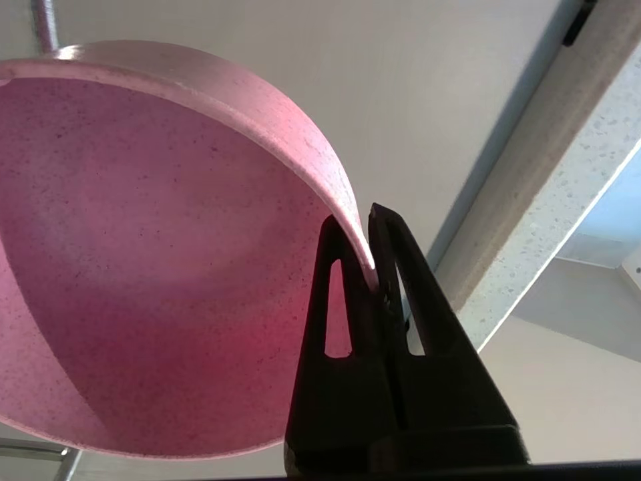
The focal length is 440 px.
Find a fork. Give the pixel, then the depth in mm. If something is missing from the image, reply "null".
null
Locate the bowl with one point. If something is missing from the image, reply "null".
<103, 267>
